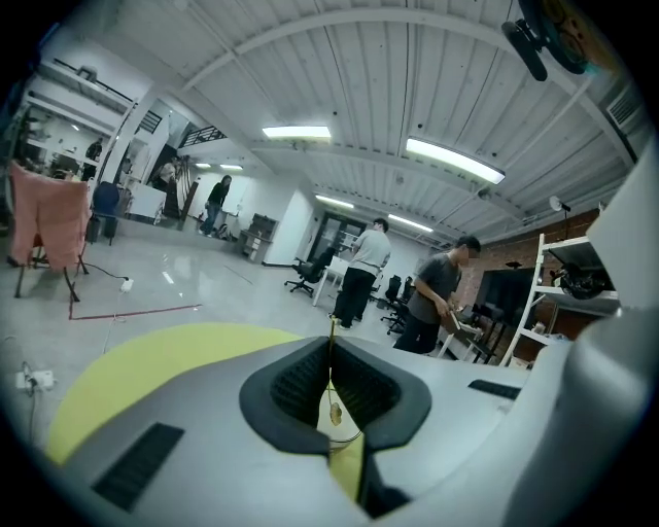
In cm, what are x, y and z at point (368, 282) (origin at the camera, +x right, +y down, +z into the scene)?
(60.6, 32.5, 234.1)

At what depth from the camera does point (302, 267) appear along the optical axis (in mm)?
3289

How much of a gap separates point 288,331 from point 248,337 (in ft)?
5.452

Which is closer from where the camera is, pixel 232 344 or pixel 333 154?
pixel 232 344

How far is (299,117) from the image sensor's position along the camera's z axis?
2254 millimetres

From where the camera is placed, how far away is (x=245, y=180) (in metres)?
4.900

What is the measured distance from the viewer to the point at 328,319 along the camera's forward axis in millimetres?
2648

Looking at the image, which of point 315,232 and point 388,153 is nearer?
point 388,153

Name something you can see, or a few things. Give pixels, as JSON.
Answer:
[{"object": "spoon", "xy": [336, 414]}]

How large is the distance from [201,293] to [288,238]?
360.8cm

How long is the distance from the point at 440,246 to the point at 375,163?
3871 mm

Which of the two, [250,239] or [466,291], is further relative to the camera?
[250,239]

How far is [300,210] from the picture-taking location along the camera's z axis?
516.6 cm

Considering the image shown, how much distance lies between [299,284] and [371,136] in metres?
3.226

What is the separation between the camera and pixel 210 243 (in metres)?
3.782

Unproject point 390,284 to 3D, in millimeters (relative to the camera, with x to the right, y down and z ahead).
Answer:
(2091, 783, 5018)

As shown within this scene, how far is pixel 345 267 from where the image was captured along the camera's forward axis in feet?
9.142

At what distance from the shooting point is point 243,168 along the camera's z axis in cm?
491.3
